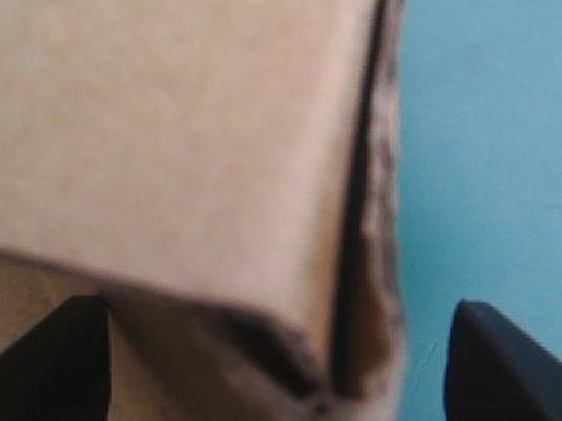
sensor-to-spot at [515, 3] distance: 23 cm.
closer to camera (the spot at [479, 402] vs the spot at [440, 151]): The spot at [479, 402].
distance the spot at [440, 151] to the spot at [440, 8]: 5 cm.
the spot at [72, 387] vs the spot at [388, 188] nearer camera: The spot at [72, 387].
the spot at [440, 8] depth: 24 cm.
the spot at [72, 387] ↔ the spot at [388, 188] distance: 15 cm.
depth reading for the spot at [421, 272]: 24 cm.
